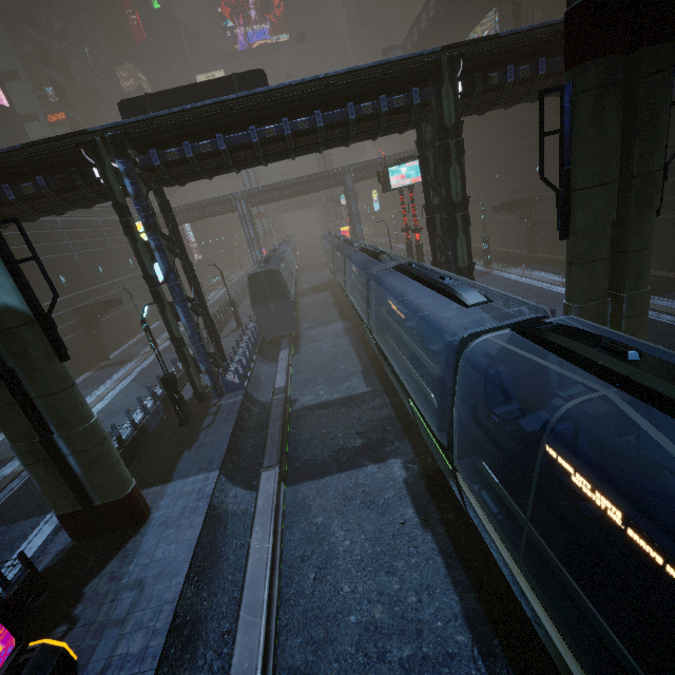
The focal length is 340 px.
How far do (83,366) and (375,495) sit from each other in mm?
27229

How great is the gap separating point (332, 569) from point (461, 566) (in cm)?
323

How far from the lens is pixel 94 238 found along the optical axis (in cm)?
3256

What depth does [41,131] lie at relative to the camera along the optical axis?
190 feet

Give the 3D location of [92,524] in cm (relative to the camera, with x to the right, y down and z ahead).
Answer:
(-721, 550, 992)

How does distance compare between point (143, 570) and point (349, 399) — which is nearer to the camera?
point (143, 570)

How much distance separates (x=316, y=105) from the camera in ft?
43.9

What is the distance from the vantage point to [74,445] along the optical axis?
29.7 feet

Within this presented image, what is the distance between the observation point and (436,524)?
30.6 ft

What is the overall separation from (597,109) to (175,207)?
43879 mm

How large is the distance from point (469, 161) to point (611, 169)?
112 ft

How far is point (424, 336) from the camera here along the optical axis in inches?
360

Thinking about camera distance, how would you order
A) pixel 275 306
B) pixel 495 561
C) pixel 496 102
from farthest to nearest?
pixel 275 306, pixel 496 102, pixel 495 561

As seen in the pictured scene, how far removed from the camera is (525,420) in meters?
6.32

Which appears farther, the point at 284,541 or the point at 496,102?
the point at 496,102

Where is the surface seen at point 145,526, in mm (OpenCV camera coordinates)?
(-5806, 5710, 10180)

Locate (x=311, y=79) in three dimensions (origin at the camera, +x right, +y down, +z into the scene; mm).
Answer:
(-952, -9503, 12438)

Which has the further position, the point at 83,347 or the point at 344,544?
the point at 83,347

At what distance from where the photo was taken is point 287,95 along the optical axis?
13.0 m

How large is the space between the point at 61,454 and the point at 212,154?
38.8 feet

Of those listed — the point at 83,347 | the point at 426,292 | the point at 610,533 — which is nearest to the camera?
the point at 610,533

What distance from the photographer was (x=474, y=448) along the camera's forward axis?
24.4 ft

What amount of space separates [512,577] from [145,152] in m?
17.6
